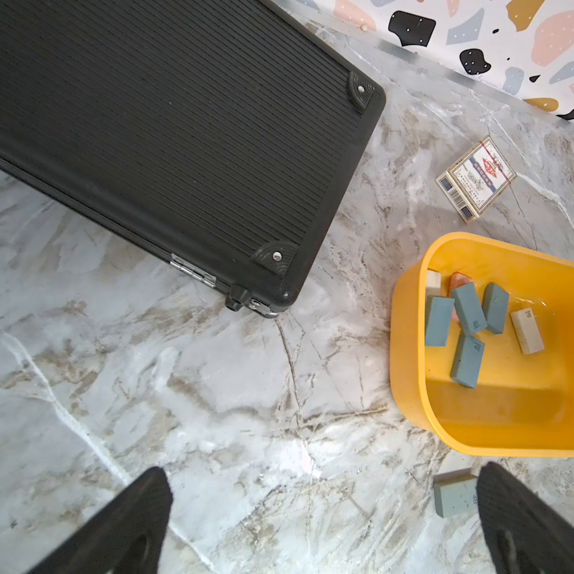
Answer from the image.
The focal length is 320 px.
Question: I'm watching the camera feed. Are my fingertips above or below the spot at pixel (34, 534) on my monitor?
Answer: above

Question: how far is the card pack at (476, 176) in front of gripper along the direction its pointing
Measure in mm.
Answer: around 308 mm

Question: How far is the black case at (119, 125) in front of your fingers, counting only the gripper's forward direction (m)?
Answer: around 0.163 m

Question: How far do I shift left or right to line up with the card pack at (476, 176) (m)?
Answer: right: 0.167 m

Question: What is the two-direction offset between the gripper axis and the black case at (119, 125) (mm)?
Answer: left: 127 mm, up: 87 mm

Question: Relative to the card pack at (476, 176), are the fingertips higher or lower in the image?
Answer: lower

